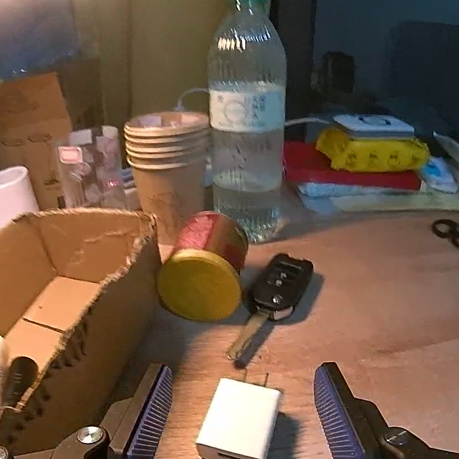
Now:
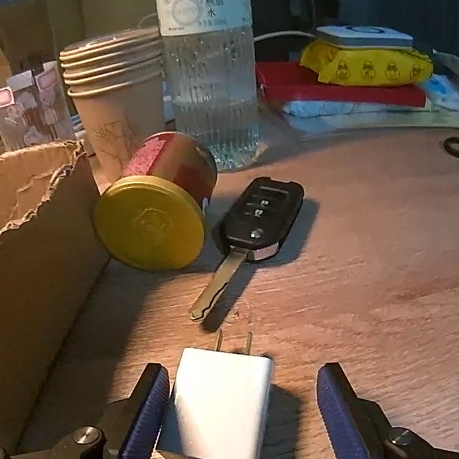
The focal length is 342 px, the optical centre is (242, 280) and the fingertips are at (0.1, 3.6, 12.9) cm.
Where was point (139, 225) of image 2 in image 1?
[191, 286]
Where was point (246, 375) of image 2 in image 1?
[262, 402]
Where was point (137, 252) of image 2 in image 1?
[185, 306]
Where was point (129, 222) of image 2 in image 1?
[183, 283]
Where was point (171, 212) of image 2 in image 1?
[217, 279]
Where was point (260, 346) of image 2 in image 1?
[275, 381]
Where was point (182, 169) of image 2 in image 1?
[227, 247]
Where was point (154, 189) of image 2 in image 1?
[208, 262]
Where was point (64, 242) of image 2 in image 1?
[138, 293]
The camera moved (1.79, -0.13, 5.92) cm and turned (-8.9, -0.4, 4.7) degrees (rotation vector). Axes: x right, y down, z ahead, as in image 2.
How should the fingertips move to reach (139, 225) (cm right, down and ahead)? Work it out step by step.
Match in image 1: (191, 286)
Lens distortion: too large to triangulate
Depth by eye ≈ 15.8 cm
Right of the camera ≈ -4.9 cm
Down from the camera ≈ -2.6 cm
Offset = (right, down, depth) - fingertips = (-4.9, -2.6, 15.8) - (0.1, 3.6, 12.9) = (-5.0, -6.2, 2.9) cm
If I closed now, would that point be between the fingertips? no
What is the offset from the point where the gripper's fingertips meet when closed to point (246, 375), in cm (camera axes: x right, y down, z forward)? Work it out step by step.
Match in image 1: (262, 402)
Lens distortion: too large to triangulate
Depth by eye ≈ 11.0 cm
Right of the camera = (x - centre x) · depth / focal length = (246 - 242) · 11.0 / 342 = 0.1 cm
Down from the camera = (y - centre y) · depth / focal length = (375 - 280) · 11.0 / 342 = 3.1 cm
Offset = (right, down, depth) - fingertips = (0.1, 3.1, 11.0) - (0.1, 3.6, 12.9) = (0.0, -0.5, -1.9) cm
If I closed now, would that point be between the fingertips? yes
